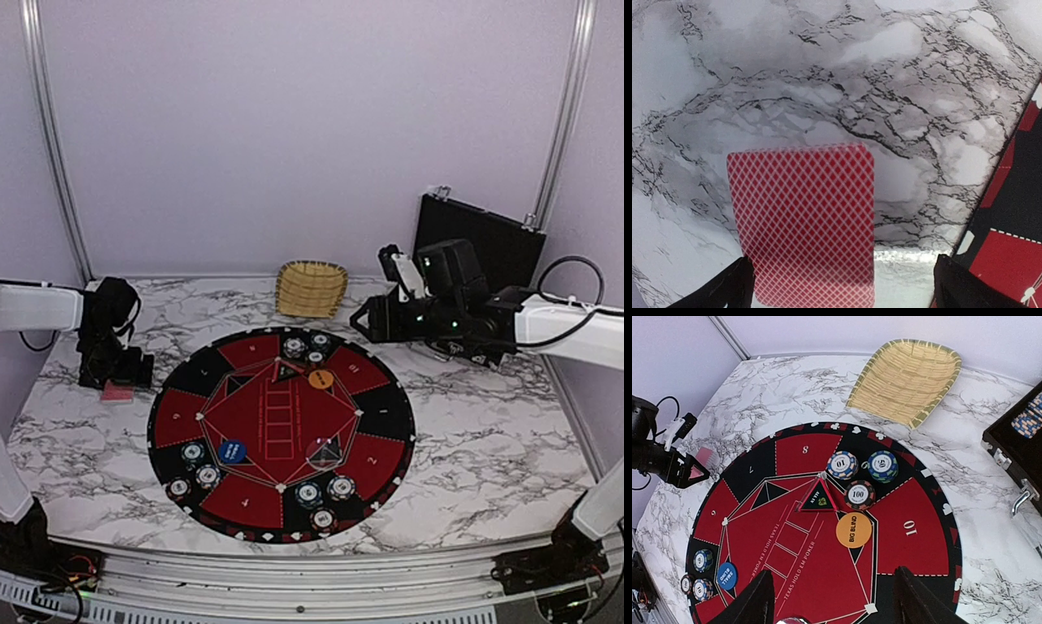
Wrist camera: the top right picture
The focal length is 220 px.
Prompt: Camera-to-marble table at (824, 64) range?
Response: 94 millimetres

Prompt: Along the viewing direction, how far away is point (748, 106)?
Response: 99 millimetres

Prompt: Guess how far point (1010, 104) is from the lens.
Response: 90 millimetres

Prompt: What's the distance from my viewpoint to point (871, 197)?
Response: 85 millimetres

Prompt: Could you estimate how far point (980, 163) is from the camera?
Response: 96 millimetres

Prompt: Report the depth value at point (970, 113).
Response: 93 millimetres

Prompt: i need the depth for point (1019, 91)
Response: 88 millimetres

